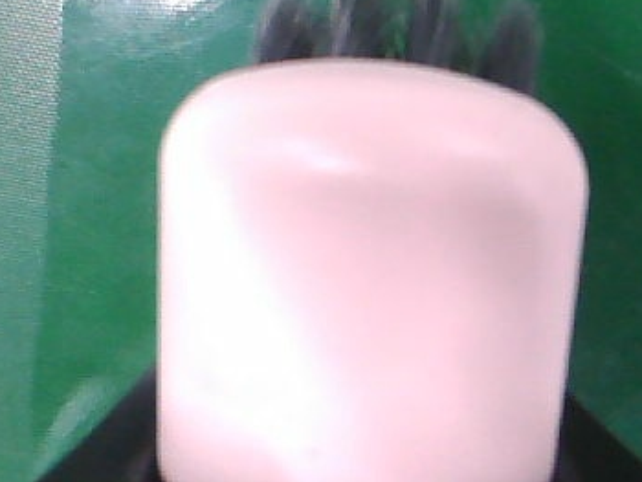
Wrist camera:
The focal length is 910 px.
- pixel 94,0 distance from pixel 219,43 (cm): 3.1
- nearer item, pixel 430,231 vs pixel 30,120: pixel 430,231
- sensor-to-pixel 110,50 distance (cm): 21.8
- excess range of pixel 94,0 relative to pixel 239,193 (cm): 13.6
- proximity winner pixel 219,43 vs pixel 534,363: pixel 534,363
